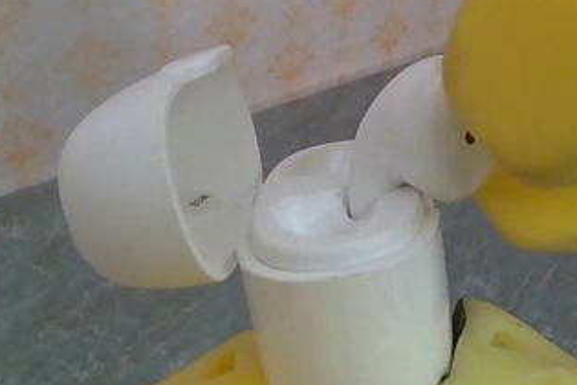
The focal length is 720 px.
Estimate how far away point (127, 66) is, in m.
0.655
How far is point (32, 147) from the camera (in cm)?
62.9
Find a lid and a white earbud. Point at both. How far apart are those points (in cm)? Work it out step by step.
Lid: at (162, 164), depth ≈ 8.4 cm
White earbud: at (414, 142), depth ≈ 8.2 cm
Difference in the image plane ≈ 2.9 cm
Depth difference = 8.4 - 8.2 = 0.2 cm
Straight-line distance = √(difference in the image plane² + depth difference²) = √(2.9² + 0.2²) = 2.9 cm
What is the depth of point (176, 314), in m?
0.520
